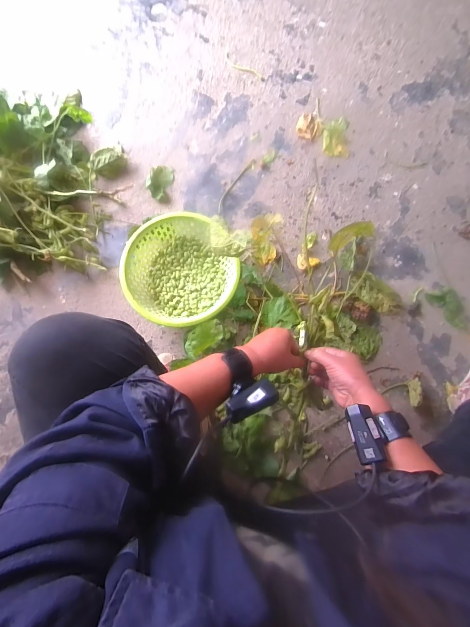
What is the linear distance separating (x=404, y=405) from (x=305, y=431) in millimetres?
262

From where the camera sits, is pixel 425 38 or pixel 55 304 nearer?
pixel 55 304

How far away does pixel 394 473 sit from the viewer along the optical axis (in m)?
0.361

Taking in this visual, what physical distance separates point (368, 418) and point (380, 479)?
0.070 meters

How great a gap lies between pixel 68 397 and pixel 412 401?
739 millimetres

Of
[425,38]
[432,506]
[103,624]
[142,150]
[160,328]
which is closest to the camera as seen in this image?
[103,624]

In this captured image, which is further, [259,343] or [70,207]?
[70,207]

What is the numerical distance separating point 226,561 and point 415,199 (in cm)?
98.7

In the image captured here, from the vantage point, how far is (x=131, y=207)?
872mm

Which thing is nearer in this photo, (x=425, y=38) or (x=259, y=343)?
(x=259, y=343)

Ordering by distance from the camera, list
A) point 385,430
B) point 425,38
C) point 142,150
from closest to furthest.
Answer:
point 385,430 → point 142,150 → point 425,38

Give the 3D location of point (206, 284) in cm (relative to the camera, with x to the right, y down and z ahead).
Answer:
(-7.3, -7.7, 79.8)

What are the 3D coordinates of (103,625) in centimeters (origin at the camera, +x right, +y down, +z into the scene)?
(-7.0, 16.6, 16.3)

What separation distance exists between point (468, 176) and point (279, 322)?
0.820 m

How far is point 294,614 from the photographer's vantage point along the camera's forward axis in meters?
0.229

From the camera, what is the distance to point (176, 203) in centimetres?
87.8

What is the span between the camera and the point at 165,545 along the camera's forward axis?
0.257m

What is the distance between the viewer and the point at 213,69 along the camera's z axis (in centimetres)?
96.9

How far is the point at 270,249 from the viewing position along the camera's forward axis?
2.757ft

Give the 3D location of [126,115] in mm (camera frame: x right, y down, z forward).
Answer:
(-334, -607, 943)

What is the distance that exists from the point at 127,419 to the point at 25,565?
152 mm

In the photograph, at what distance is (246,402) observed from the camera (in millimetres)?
396

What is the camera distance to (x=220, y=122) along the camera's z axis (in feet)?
3.057
